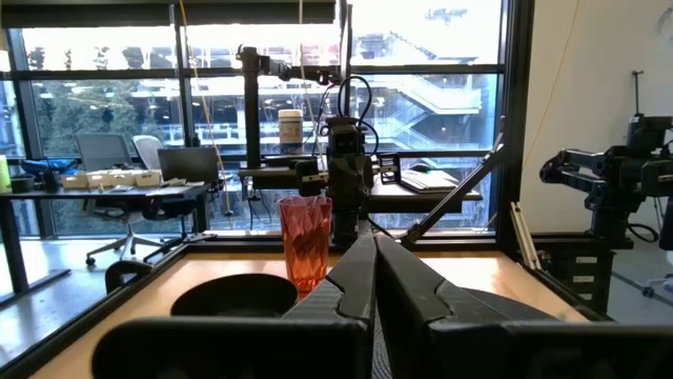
To be aimed dead at the matt black bowl at 246,295, I should move in my camera view down.
The approach-axis offset between the TCP and the matt black bowl at 246,295 is 0.327 meters.
